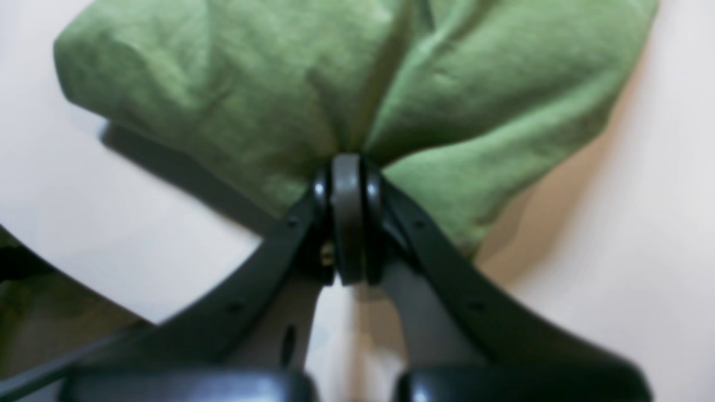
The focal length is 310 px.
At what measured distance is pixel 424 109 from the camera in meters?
0.103

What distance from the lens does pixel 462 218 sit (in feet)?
0.340

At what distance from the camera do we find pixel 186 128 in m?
0.111

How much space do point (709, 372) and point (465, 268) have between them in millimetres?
144

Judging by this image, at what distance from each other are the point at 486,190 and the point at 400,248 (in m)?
0.041

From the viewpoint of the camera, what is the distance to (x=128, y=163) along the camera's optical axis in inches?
5.55

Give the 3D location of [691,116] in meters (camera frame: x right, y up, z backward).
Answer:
(0.142, 0.036, -0.128)

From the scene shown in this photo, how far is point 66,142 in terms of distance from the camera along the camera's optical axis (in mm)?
142

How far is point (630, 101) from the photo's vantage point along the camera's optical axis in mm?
129

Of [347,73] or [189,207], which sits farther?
[189,207]

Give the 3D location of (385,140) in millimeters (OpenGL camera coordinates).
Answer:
(10, 22, -109)

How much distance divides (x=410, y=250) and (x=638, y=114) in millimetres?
128

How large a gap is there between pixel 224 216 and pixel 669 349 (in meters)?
0.197

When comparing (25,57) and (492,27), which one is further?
(25,57)

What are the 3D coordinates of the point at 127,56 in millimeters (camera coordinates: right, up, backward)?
(-82, 51, -108)

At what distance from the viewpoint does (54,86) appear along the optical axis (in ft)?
0.474

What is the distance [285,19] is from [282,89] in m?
0.024

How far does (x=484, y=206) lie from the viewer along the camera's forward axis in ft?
0.340

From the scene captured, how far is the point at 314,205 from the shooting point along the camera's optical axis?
92 mm

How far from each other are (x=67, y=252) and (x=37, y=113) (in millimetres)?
69

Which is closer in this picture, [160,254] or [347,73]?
[347,73]
